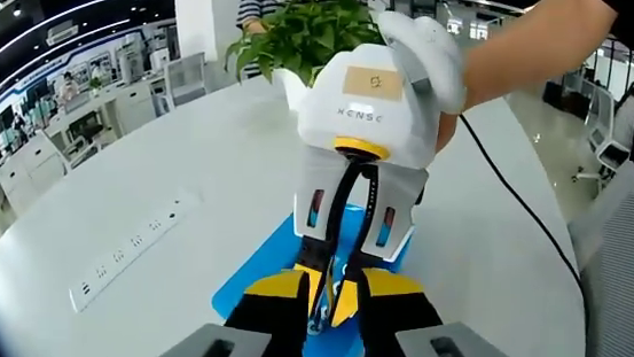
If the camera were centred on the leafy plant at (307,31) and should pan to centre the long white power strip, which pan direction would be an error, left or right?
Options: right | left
right
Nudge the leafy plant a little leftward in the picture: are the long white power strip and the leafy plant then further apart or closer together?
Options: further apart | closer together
closer together
